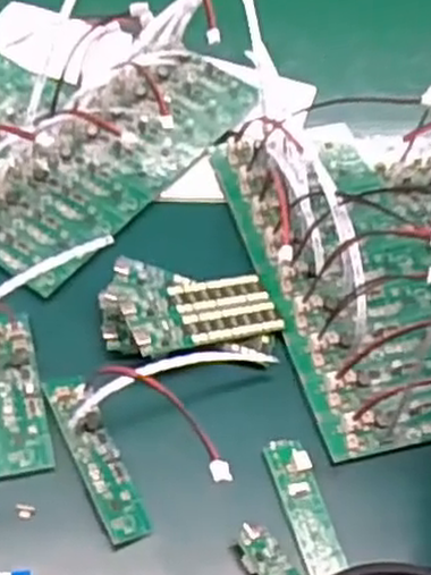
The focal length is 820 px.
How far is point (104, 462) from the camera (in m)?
0.362
